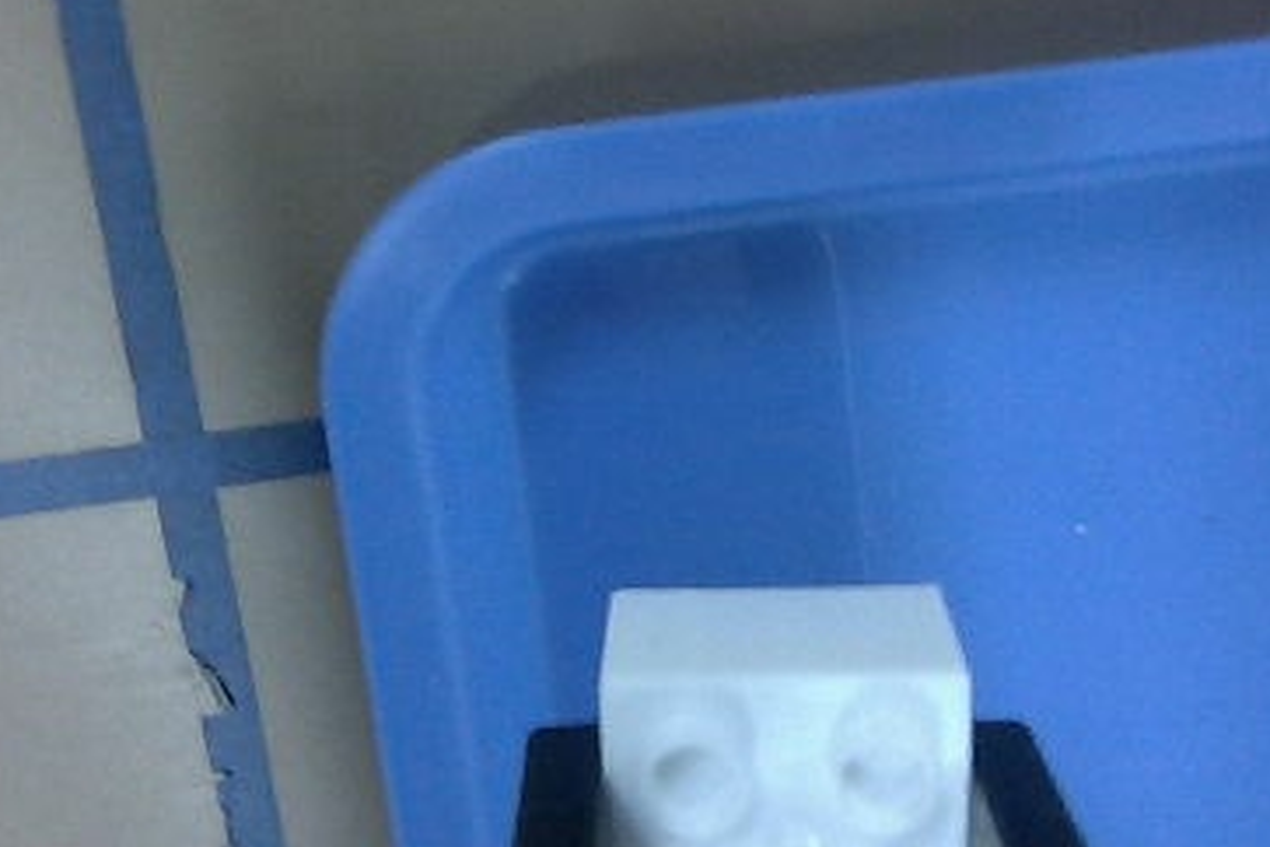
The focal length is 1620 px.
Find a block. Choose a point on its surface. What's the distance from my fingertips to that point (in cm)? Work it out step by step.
Where the fingertips would meet: pixel (775, 823), depth ≈ 16.0 cm
Block: pixel (785, 726), depth ≈ 14.1 cm
Ahead = object depth − fingertip depth = 14.1 − 16.0 = -1.9 cm
Right of the fingertips ≈ -0.1 cm
Down from the fingertips ≈ -1.5 cm
Total distance = √(ahead² + right² + down²) = √((-1.9)² + (-0.1)² + (-1.5)²) = 2.4 cm
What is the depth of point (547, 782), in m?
0.144
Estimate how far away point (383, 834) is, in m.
0.285
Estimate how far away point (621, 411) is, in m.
0.265
